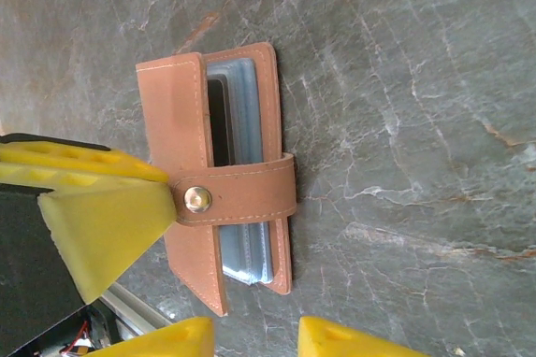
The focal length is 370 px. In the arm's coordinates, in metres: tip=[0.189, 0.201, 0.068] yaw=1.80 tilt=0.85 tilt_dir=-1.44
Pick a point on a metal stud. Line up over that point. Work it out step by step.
Metal stud: at (198, 198)
Spot straight below the gripper: (374, 259)
Gap right in the image ~ -0.048 m
Gap up in the image ~ 0.018 m
Image right, in the arm's axes = (cos(yaw), sin(yaw)) = (cos(1.80), sin(1.80)) = (-0.227, 0.974)
Image up, in the arm's axes = (-sin(yaw), cos(yaw)) = (-0.974, -0.227)
Move = gap right * image right + gap up * image up = -0.048 * (-0.227, 0.974) + 0.018 * (-0.974, -0.227) = (-0.007, -0.051) m
New position = tip + move = (0.189, 0.201) + (-0.007, -0.051) = (0.182, 0.150) m
Distance to move = sqrt((-0.007)**2 + (-0.051)**2) = 0.051 m
Already lined up (within 0.02 m)? 0.051 >= 0.02, so no
